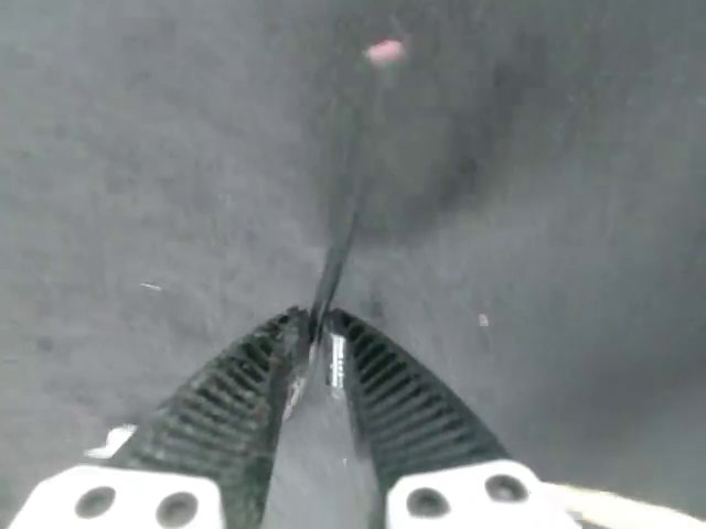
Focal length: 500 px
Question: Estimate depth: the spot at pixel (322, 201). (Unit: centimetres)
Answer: ~12.7 cm

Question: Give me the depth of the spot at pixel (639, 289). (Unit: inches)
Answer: ~5.2 in

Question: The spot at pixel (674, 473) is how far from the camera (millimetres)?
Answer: ~163 mm

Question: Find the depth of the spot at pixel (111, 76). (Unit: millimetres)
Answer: ~116 mm

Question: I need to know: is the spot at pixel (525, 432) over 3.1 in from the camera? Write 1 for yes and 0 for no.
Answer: 1

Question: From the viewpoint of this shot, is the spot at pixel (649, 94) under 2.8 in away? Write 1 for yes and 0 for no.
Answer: 0

